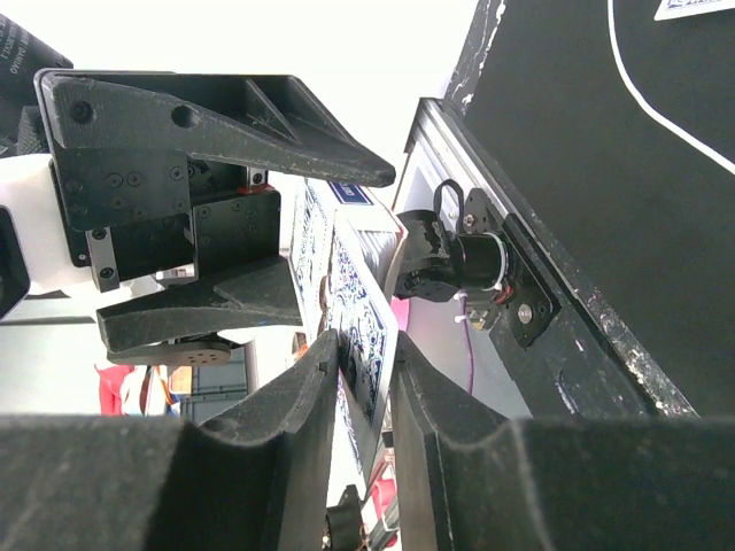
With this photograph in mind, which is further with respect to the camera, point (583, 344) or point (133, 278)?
point (583, 344)

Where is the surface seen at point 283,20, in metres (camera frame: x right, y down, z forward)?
(-0.106, -0.325, 0.558)

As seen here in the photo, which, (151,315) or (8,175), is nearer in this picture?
(8,175)

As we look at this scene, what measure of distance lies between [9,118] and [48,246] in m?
0.07

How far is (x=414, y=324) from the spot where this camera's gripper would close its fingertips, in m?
0.60

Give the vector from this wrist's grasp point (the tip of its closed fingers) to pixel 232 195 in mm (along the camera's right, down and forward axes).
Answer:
(-62, -59, 60)

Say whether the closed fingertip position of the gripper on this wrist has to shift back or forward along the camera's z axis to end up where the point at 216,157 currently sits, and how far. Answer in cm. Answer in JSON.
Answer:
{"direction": "forward", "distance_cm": 2.2}

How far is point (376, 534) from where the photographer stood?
874 mm

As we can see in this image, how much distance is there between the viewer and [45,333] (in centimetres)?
282.9

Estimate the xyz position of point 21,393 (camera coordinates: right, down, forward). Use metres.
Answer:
(-1.995, 0.650, 2.559)

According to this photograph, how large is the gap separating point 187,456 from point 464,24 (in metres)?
0.65

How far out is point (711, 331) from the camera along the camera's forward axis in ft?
0.94

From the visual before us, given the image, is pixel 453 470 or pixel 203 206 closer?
pixel 453 470

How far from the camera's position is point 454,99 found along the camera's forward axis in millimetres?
599

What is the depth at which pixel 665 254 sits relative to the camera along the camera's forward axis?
0.32 metres

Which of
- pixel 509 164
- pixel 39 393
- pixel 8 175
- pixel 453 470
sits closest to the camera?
pixel 453 470

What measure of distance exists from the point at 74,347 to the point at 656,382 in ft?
10.58

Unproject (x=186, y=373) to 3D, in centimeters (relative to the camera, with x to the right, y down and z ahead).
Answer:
(-94.6, 48.7, 233.8)

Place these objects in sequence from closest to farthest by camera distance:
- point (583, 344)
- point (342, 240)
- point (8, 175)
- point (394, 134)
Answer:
point (342, 240) < point (8, 175) < point (583, 344) < point (394, 134)

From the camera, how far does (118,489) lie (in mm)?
30

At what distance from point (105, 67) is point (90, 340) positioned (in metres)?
2.79

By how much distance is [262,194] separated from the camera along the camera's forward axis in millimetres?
214

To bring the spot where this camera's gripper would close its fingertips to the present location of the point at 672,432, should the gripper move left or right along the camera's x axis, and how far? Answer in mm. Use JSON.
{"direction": "right", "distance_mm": 24}

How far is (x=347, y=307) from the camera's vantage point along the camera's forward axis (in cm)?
13.9

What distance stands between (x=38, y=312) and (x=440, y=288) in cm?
333.3

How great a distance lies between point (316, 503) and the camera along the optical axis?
86 mm

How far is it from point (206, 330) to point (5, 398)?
311.5cm
